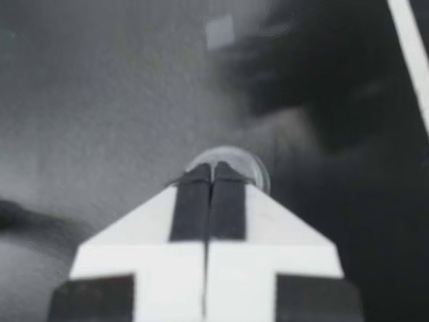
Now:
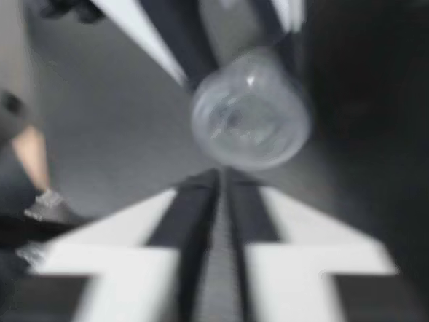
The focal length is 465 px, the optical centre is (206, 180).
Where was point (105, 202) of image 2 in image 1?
[32, 189]
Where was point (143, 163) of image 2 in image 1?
[84, 162]
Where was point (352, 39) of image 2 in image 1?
[318, 115]
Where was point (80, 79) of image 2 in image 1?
[33, 51]
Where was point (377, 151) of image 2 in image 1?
[316, 222]
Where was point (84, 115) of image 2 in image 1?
[28, 91]
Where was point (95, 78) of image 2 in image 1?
[50, 57]
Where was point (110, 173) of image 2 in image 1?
[45, 160]
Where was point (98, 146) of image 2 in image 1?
[38, 128]
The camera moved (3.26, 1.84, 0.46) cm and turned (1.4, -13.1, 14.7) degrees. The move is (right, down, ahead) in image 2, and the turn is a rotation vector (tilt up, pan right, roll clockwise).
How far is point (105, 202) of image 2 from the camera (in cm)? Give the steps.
In image 1: (32, 189)
Lens distortion: small
Corrected for the turn = (32, 189) rotated by (-1.4, 13.1, -14.7) degrees = (153, 228)
Shift in x = 153 - 105 = 48 px
Pixels from centre = 153 - 206 = -53 px
Depth = (focal length * move right - pixels from centre * move ahead) / shift = (465 * 3.26 - (-53) * 0.46) / 48 = (1515.9 - (-24.38)) / 48 = 1540.28 / 48 = 32.1 cm
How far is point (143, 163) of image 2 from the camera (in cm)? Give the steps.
In image 1: (84, 162)
Lens distortion: small
Corrected for the turn = (84, 162) rotated by (-1.4, 13.1, -14.7) degrees = (193, 191)
Shift in x = 193 - 143 = 50 px
Pixels from centre = 193 - 206 = -13 px
Depth = (focal length * move right - pixels from centre * move ahead) / shift = (465 * 3.26 - (-13) * 0.46) / 50 = (1515.9 - (-5.98)) / 50 = 1521.88 / 50 = 30.4 cm
